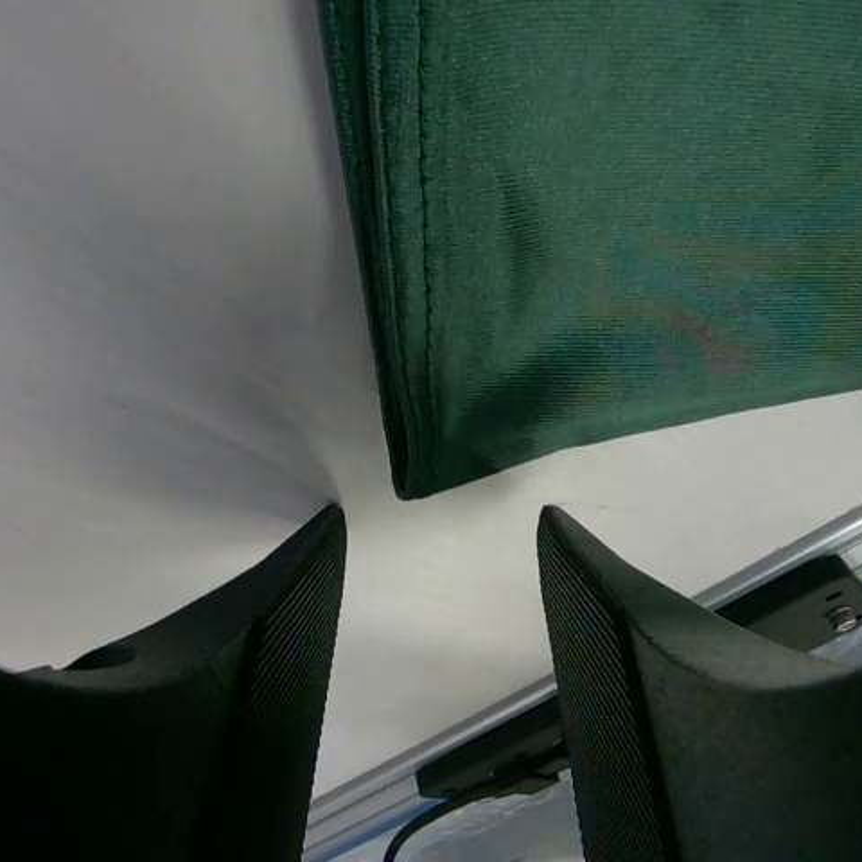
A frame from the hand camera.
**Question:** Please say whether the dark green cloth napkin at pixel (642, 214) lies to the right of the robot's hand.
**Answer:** Yes

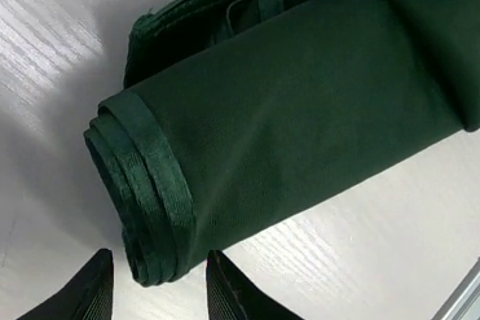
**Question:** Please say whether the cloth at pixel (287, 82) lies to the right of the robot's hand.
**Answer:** Yes

